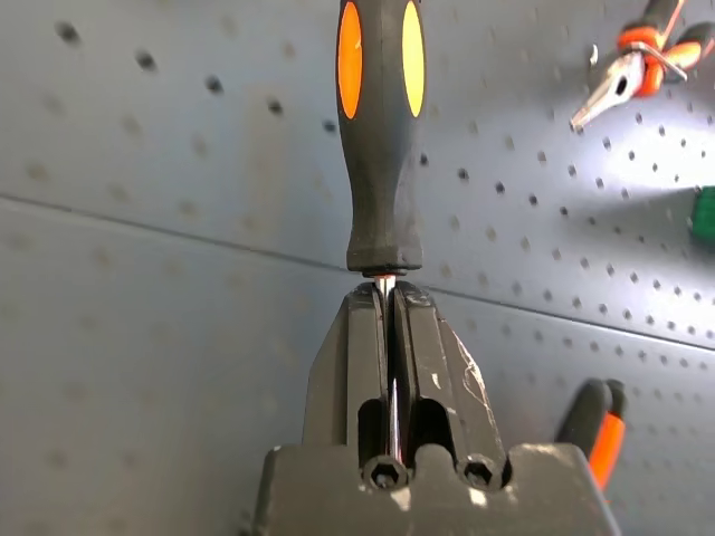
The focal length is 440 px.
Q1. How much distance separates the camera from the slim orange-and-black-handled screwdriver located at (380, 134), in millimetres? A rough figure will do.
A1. 112 millimeters

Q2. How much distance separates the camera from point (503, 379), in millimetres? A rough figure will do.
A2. 251 millimeters

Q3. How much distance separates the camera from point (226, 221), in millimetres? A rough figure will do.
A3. 181 millimeters

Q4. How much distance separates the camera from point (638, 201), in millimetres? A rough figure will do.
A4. 295 millimeters

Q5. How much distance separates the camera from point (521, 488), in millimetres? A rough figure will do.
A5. 63 millimeters

